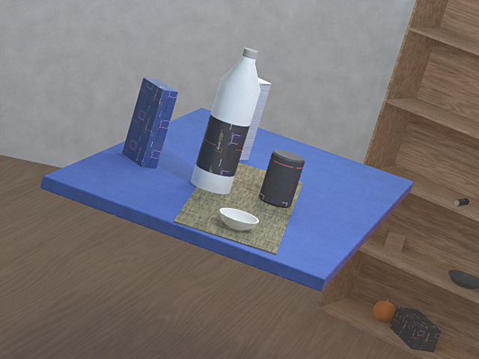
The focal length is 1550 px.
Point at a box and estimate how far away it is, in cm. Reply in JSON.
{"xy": [150, 123], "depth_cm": 334.5}
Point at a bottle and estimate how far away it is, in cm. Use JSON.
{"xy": [227, 126], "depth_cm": 328.1}
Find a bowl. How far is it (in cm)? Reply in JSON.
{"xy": [238, 219], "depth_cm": 313.8}
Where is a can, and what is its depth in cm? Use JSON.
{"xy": [281, 179], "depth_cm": 333.9}
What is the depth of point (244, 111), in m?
3.278
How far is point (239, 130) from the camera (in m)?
3.290
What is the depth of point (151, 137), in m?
3.346
